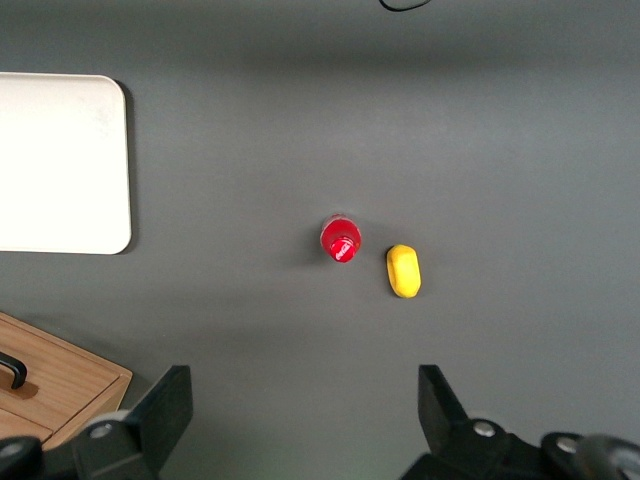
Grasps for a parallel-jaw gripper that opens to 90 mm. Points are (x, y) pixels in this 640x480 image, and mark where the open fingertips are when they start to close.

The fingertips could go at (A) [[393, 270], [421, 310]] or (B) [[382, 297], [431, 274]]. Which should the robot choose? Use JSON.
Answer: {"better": "B", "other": "finger_hits_object"}

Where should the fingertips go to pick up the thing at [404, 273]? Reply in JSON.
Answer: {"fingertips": [[381, 272], [422, 265]]}

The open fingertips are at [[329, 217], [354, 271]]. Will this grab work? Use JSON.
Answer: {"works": true}

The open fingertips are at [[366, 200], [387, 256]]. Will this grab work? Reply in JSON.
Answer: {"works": false, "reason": "misses"}

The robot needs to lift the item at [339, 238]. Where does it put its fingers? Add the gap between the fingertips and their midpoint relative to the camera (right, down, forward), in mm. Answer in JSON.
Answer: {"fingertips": [[323, 216], [363, 269]], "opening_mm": 77, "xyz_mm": [22, 3, 448]}

